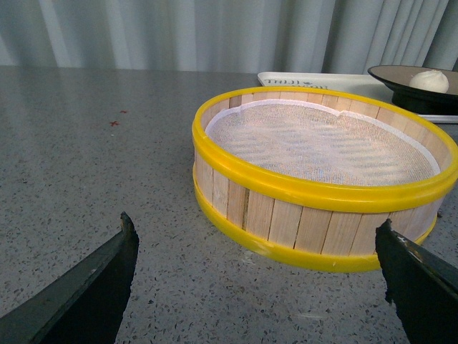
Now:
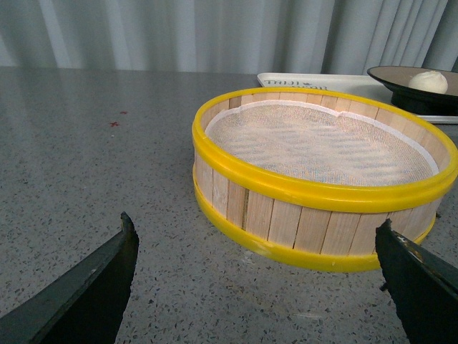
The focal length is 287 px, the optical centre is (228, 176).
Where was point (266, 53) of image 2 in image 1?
[266, 52]
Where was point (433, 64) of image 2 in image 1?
[434, 63]
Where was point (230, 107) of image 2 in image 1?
[230, 106]
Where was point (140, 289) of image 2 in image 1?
[140, 290]
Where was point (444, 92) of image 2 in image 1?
[445, 91]
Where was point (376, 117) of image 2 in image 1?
[376, 117]
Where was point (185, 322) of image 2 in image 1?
[185, 323]
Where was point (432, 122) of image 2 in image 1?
[433, 122]
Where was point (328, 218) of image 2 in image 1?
[328, 218]
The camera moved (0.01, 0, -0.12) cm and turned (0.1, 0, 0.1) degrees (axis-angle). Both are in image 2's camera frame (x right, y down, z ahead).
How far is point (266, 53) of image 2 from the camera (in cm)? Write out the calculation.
Same point in image 1: (266, 52)
Lens distortion: small
Corrected for the turn = (266, 52) rotated by (-0.1, 0, -0.1) degrees = (266, 53)
Parallax in x = 266 - 266 = 0 px, too small to triangulate
Depth by eye: about 69.0 cm
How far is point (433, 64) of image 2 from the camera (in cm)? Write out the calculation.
Same point in image 1: (434, 63)
Lens distortion: small
Corrected for the turn = (434, 63) rotated by (-0.1, 0, -0.1) degrees = (434, 63)
Parallax in x = 434 - 433 = 1 px, too small to triangulate
Depth by eye: about 72.7 cm
